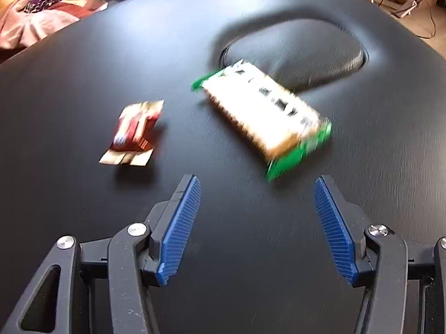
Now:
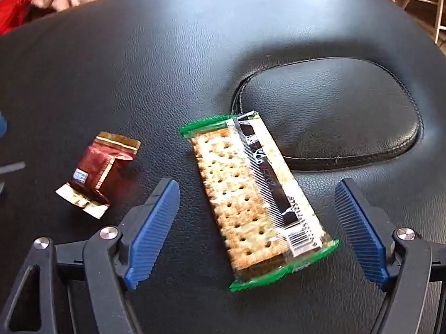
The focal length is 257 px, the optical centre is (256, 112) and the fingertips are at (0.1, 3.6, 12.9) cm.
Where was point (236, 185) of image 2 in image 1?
[246, 106]
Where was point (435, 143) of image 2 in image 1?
[380, 61]
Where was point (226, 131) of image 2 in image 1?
[226, 77]
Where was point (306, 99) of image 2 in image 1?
[275, 50]
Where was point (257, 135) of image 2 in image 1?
[250, 74]
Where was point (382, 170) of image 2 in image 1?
[344, 82]
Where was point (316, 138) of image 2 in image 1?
[291, 71]
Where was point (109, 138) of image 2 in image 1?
[135, 108]
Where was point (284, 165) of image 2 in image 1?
[277, 85]
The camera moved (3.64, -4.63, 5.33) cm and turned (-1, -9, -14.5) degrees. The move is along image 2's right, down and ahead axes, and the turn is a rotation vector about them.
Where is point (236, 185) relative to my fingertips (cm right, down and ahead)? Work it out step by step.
Match in image 1: (246, 106)
Lens distortion: small
Without the rotation = (246, 106) rotated by (1, 9, 14.5) degrees = (289, 104)
Disparity in y = 104 − 185 = -81 px
Pixels from centre = 104 − 112 = -8 px
Depth = (focal length × move down − pixels from centre × move ahead) / disparity = (257 × (-4.63) − (-8) × 5.33) / (-81) = (-1189.91 − (-42.64)) / (-81) = -1147.27 / (-81) = 14.2 cm
Right of the camera ≈ -1.2 cm
Down from the camera ≈ 4.2 cm
Offset = (right, down, depth) − fingertips = (-1.2, 4.2, 14.2) − (0.1, 3.6, 12.9) = (-1.3, 0.6, 1.3) cm
Would closing now pinch that exact spot? maybe
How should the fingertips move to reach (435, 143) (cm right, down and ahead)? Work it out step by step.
Match in image 1: (380, 61)
Lens distortion: too large to triangulate
Estimated depth ≈ 17.5 cm
Right of the camera ≈ 15.0 cm
Down from the camera ≈ 2.6 cm
Offset = (right, down, depth) − fingertips = (15.0, 2.6, 17.5) − (0.1, 3.6, 12.9) = (14.9, -1.0, 4.6) cm
Would closing now pinch that exact spot? no
